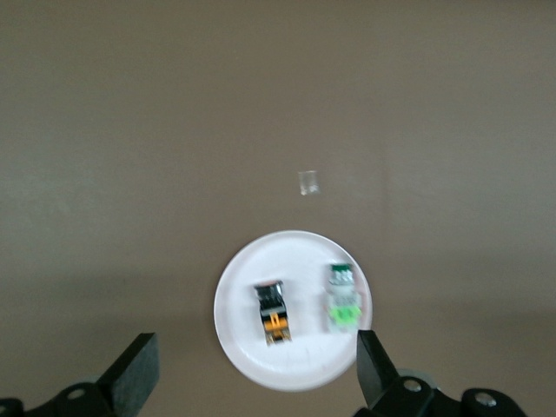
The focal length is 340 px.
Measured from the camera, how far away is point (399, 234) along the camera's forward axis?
1.391ft

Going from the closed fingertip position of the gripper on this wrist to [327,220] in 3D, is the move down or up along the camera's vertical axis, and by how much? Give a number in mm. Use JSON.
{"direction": "up", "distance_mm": 52}

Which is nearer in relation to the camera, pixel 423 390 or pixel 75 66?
pixel 423 390

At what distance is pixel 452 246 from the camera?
428 mm

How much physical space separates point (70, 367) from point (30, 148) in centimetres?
26.2

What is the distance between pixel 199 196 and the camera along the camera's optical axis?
410mm

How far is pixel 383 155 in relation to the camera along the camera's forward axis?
428 millimetres

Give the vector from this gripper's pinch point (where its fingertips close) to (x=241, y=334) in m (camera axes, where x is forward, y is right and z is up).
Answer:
(0.236, -0.037, -0.084)

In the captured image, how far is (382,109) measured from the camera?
0.432 m

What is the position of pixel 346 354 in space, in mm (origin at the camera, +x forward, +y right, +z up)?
(405, 79, -172)

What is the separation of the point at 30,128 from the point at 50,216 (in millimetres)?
110

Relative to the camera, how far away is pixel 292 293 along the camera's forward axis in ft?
1.338

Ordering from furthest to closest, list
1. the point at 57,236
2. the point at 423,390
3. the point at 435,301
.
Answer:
1. the point at 435,301
2. the point at 57,236
3. the point at 423,390

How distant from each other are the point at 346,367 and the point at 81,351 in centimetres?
31.6

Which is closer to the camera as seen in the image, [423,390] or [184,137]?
[423,390]

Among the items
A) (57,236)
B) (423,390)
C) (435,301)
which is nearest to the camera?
(423,390)

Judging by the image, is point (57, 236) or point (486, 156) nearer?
point (57, 236)

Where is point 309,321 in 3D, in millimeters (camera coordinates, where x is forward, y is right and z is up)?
(407, 35, -132)

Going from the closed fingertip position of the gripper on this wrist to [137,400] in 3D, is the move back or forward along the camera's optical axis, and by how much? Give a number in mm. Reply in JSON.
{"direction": "back", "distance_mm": 36}

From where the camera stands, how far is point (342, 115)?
0.427 meters

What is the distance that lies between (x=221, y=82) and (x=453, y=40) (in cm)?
31.2

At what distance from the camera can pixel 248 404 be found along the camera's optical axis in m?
0.400

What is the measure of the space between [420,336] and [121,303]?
36.8cm

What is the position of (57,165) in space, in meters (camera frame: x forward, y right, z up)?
(0.401, -0.268, 0.056)

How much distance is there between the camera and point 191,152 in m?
0.412

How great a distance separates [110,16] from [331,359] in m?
0.502

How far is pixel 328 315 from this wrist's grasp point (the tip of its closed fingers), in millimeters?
246
